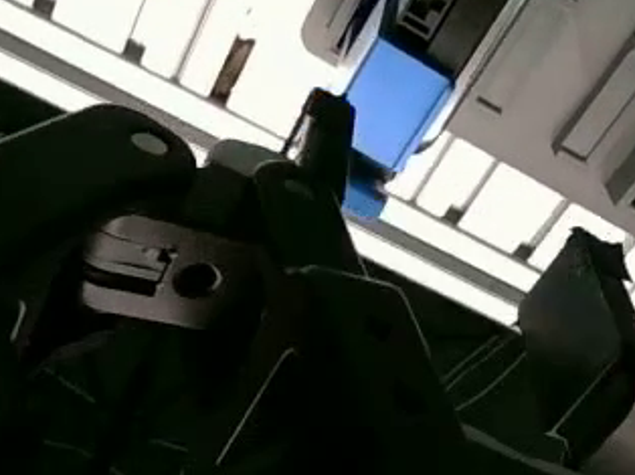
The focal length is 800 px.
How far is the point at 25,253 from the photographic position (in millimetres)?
82

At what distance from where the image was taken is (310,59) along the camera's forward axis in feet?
1.14

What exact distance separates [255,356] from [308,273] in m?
0.01

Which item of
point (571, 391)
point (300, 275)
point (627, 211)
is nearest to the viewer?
point (300, 275)

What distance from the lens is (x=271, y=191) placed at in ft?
0.36

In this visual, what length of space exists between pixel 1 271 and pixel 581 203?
31.3cm

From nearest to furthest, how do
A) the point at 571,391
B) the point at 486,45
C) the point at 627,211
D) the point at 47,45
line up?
the point at 571,391 → the point at 486,45 → the point at 627,211 → the point at 47,45

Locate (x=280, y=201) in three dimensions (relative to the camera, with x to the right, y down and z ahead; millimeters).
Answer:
(-5, -5, 109)

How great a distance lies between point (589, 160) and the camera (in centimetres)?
33.4

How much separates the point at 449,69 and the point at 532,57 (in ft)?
0.50

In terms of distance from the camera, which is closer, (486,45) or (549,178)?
(486,45)

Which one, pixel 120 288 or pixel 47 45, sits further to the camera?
pixel 47 45

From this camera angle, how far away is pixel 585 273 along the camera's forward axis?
0.429ft

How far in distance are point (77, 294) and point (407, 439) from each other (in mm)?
46

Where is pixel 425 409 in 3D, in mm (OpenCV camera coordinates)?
(11, 17, 78)

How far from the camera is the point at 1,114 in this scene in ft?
4.17

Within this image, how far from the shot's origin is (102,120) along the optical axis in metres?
0.11

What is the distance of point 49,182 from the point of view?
92 mm

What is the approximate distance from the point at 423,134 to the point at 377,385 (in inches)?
4.65

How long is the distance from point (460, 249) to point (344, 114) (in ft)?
0.84

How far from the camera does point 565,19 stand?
1.021 ft

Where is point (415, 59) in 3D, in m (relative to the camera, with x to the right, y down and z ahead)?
(0.022, -0.040, 0.179)

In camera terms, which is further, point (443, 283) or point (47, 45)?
point (443, 283)
